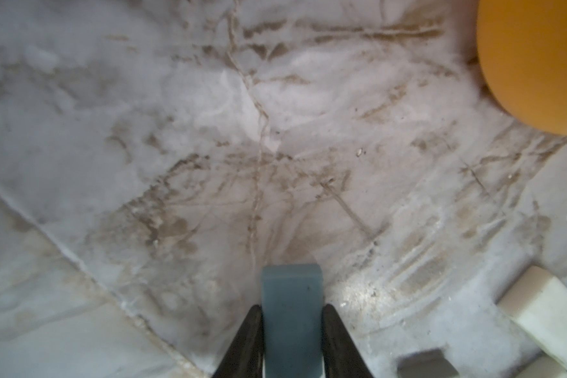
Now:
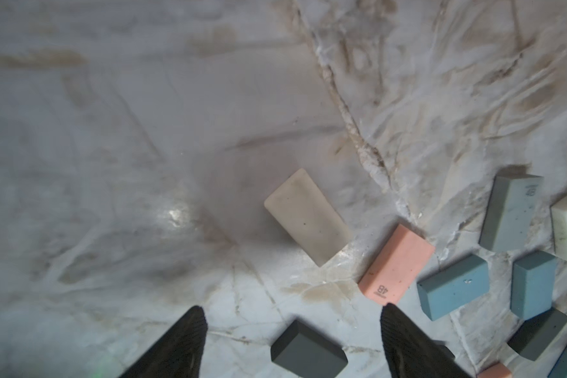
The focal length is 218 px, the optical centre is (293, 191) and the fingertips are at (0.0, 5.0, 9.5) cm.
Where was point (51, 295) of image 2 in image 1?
out of view
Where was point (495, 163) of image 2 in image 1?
[392, 355]
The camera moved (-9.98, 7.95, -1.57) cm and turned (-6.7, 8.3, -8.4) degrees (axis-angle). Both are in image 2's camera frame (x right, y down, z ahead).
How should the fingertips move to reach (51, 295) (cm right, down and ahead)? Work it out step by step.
In image 1: out of view, so can't triangulate
Estimated depth ≈ 10.4 cm
Right of the camera ≈ -11.6 cm
Down from the camera ≈ 4.6 cm
Offset = (right, down, depth) - fingertips = (-11.6, 4.6, 10.4) - (0.0, 5.0, 9.5) = (-11.6, -0.4, 0.9) cm
Is that point where the fingertips would close? no
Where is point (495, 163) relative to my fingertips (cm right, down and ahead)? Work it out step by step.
In image 1: (392, 355)
Lens distortion: small
Without the rotation = (392, 355) rotated by (6.7, -8.3, 8.4) degrees = (330, 321)
Parallax in x = 330 - 495 = -165 px
Pixels from centre = 330 - 293 = 37 px
Depth = (focal length × move right - pixels from centre × move ahead) / parallax = (218 × (-9.98) - 37 × (-1.57)) / (-165) = (-2175.64 - (-58.09)) / (-165) = -2117.55 / (-165) = 12.8 cm
Right of the camera = (x - centre x) × depth / focal length = (495 - 293) × 12.8 / 218 = 11.9 cm
Down from the camera = (y - centre y) × depth / focal length = (163 - 191) × 12.8 / 218 = -1.6 cm
Offset = (right, down, depth) - fingertips = (11.9, -1.6, 12.8) - (0.0, 5.0, 9.5) = (11.9, -6.6, 3.3) cm
Is that point where the fingertips would close? no
